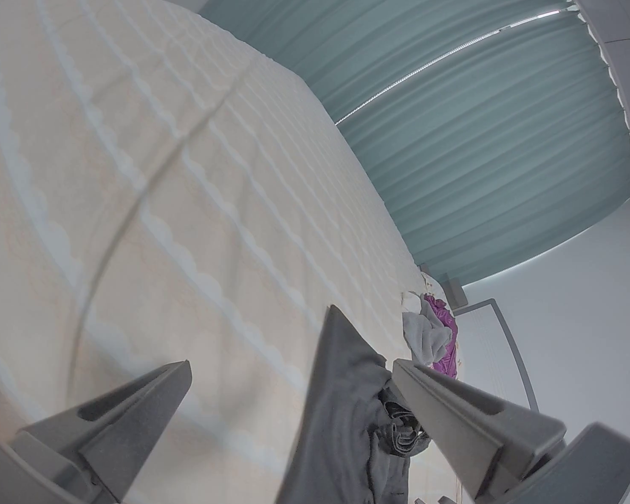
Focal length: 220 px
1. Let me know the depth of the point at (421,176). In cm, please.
148.2 centimeters, roughly.
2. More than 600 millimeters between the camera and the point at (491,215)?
yes
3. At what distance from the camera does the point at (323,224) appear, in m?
I'd estimate 0.395 meters.
